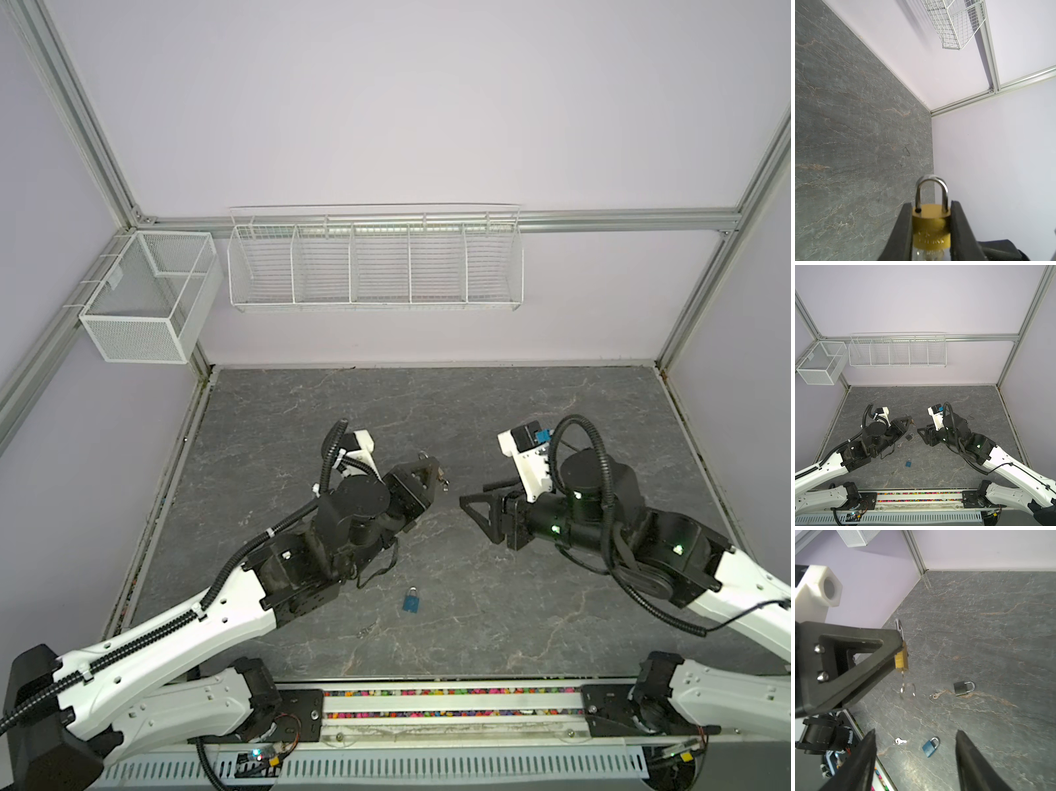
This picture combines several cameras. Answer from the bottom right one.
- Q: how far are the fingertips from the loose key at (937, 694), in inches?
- 12.9 inches
